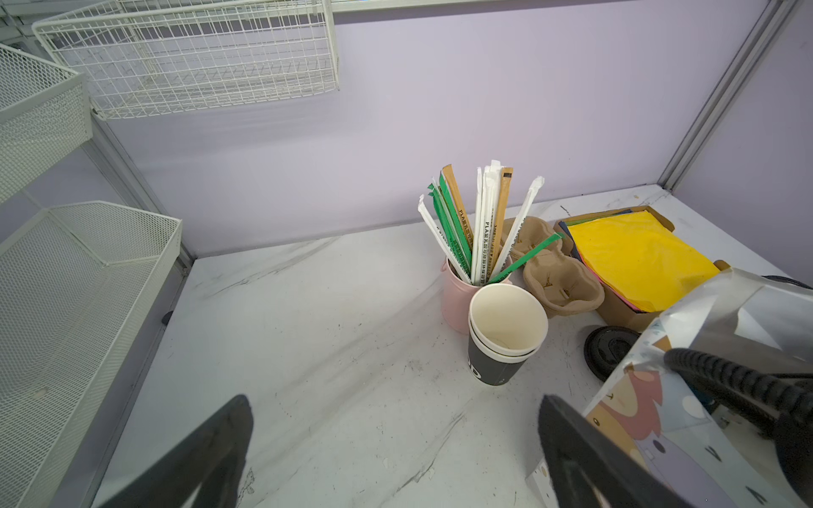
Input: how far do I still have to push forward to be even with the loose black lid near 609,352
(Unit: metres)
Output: About 0.237 metres.
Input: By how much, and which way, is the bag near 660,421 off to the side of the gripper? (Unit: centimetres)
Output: About 13.9 centimetres right, I think.
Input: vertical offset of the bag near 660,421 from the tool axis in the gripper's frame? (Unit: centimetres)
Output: The gripper's vertical error to the bag near 660,421, expressed in its own frame, is 5.6 centimetres down.
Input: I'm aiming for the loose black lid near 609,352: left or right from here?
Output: Right!
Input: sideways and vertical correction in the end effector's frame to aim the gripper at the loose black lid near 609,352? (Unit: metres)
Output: Move the gripper 0.296 metres right and 0.215 metres down.
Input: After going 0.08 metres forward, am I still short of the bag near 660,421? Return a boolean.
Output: False
